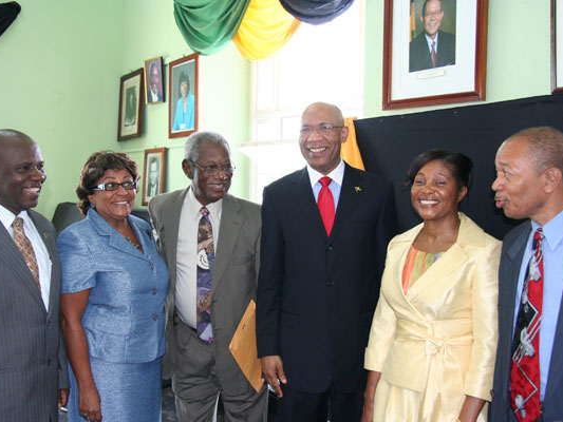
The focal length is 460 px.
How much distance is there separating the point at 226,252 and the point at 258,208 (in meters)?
0.29

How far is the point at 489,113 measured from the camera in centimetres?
219

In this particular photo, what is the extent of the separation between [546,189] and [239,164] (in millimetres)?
3595

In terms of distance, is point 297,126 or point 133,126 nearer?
point 297,126

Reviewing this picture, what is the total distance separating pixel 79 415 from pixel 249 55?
3.09 metres

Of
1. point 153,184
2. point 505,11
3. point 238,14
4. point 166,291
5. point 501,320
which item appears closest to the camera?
point 501,320

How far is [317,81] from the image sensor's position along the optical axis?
163 inches

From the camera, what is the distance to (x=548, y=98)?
201 cm

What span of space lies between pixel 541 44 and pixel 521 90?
232 mm

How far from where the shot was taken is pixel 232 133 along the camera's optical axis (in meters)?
4.78

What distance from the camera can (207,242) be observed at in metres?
2.17

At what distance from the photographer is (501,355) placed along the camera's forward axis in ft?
4.84

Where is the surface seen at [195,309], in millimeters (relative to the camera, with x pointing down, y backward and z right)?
(453, -2120, -393)

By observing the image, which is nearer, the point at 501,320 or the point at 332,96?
the point at 501,320

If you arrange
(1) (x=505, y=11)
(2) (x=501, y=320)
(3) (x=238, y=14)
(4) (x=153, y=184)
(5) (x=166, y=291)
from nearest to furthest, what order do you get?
1. (2) (x=501, y=320)
2. (5) (x=166, y=291)
3. (1) (x=505, y=11)
4. (3) (x=238, y=14)
5. (4) (x=153, y=184)

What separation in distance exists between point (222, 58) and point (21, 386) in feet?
12.6

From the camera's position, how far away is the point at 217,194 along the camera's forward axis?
217 cm

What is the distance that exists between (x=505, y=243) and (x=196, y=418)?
1560mm

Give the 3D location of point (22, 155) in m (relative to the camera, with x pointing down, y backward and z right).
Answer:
(-0.20, -1.66, -0.94)

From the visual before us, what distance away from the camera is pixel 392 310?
5.92 ft

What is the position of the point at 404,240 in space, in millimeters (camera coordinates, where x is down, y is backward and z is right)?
(112, -1796, 471)

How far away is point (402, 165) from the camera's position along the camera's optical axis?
2477 millimetres

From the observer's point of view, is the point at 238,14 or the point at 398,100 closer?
the point at 398,100
